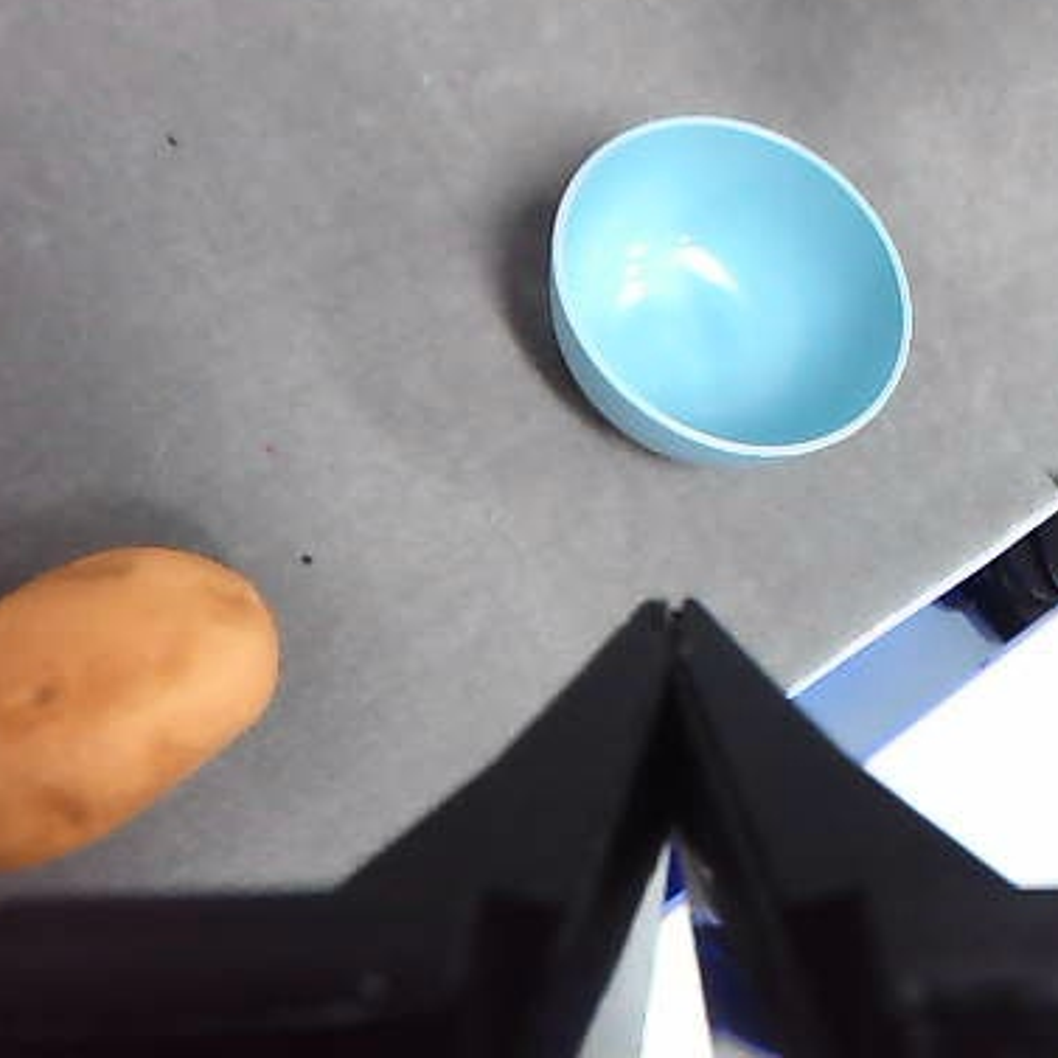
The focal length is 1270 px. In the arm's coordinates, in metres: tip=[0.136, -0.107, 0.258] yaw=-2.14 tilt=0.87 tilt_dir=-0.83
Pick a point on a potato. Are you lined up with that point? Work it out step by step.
Potato: pixel (74, 705)
Where the gripper would land if lowered vertically: (388, 920)
Error right in the image ≈ -0.081 m
Error up in the image ≈ 0.040 m
Image right, in the arm's axes = (cos(yaw), sin(yaw)) = (cos(-2.14), sin(-2.14)) = (-0.539, -0.842)
Image up, in the arm's axes = (-sin(yaw), cos(yaw)) = (0.842, -0.539)
Move = error right × image right + error up × image up = -0.081 × (-0.539, -0.842) + 0.040 × (0.842, -0.539) = (0.077, 0.047) m
New position = tip + move = (0.136, -0.107) + (0.077, 0.047) = (0.213, -0.060) m
Length of the move = √(0.077² + 0.047²) = 0.090 m
Lined up (within 0.02 m)? 0.090 ≥ 0.02, so no
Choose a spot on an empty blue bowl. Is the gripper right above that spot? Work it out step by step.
Empty blue bowl: pixel (731, 287)
Where the gripper would land if lowered vertically: (388, 920)
Error right in the image ≈ 0.099 m
Error up in the image ≈ 0.211 m
Image right, in the arm's axes = (cos(yaw), sin(yaw)) = (cos(-2.14), sin(-2.14)) = (-0.539, -0.842)
Image up, in the arm's axes = (-sin(yaw), cos(yaw)) = (0.842, -0.539)
Move = error right × image right + error up × image up = 0.099 × (-0.539, -0.842) + 0.211 × (0.842, -0.539) = (0.124, -0.197) m
New position = tip + move = (0.136, -0.107) + (0.124, -0.197) = (0.260, -0.304) m
Length of the move = √(0.124² + (-0.197)²) = 0.233 m
Lined up (within 0.02 m)? 0.233 ≥ 0.02, so no
